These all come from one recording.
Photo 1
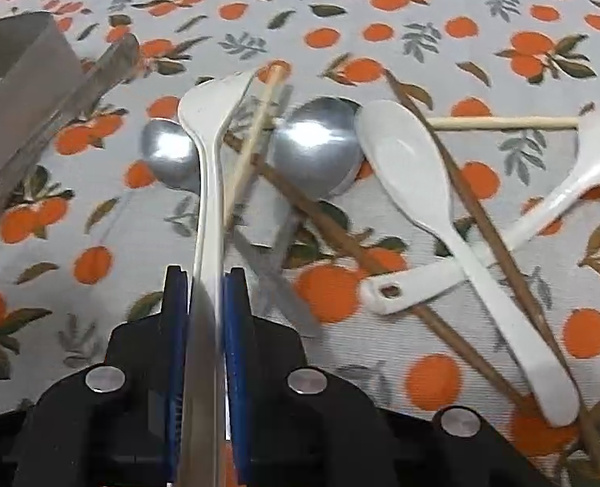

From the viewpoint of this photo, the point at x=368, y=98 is 24.8 cm away.
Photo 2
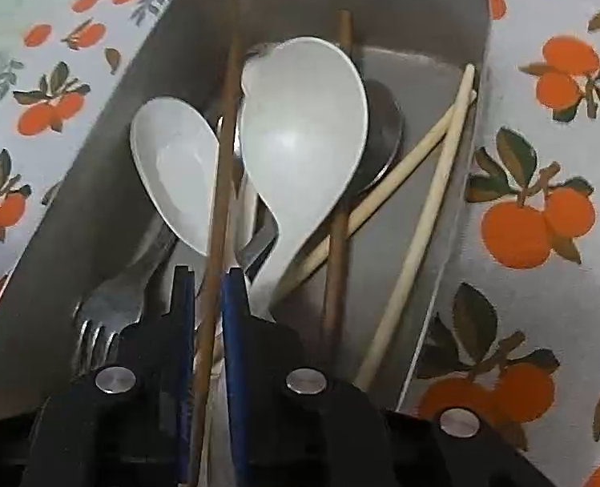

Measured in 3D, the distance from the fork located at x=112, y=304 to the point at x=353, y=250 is 8.9 cm.
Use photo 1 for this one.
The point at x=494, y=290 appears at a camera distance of 17.6 cm.
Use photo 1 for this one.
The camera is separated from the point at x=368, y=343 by 17.9 cm.
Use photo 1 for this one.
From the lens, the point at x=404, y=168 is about 20.8 cm away.
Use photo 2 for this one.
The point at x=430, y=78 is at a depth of 19.2 cm.
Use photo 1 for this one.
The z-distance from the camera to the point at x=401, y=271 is 18.5 cm.
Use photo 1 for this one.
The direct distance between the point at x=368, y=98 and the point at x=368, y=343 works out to 13.1 cm.
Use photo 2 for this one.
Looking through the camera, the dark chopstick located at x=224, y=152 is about 17.4 cm away.
